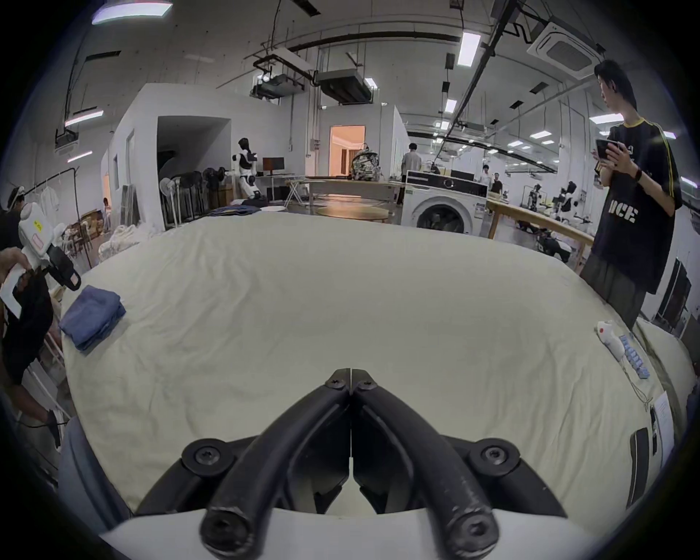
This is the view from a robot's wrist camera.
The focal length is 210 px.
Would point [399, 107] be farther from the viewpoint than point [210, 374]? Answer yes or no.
yes

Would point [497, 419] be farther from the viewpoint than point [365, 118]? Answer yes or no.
no

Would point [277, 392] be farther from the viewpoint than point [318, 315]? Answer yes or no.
no

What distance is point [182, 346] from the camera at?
I'd estimate 24 centimetres.

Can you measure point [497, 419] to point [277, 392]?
The distance is about 27 centimetres.

